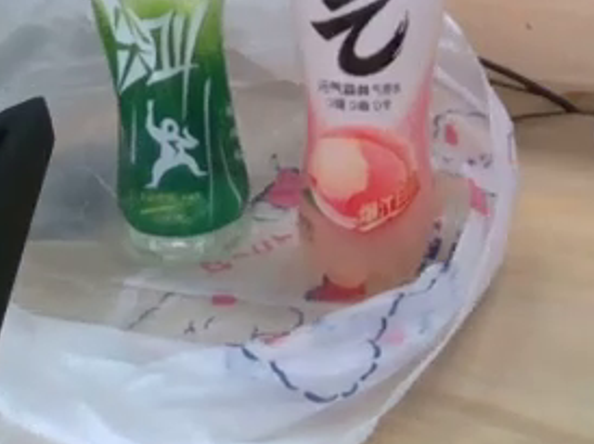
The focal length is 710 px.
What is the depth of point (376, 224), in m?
0.32
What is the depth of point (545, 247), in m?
0.37
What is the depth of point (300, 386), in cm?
26.1
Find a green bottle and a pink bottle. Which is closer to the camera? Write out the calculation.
Green bottle: at (161, 81), depth ≈ 33.1 cm
Pink bottle: at (363, 81), depth ≈ 29.4 cm
Depths: 29.4 < 33.1
Closer to the camera: pink bottle
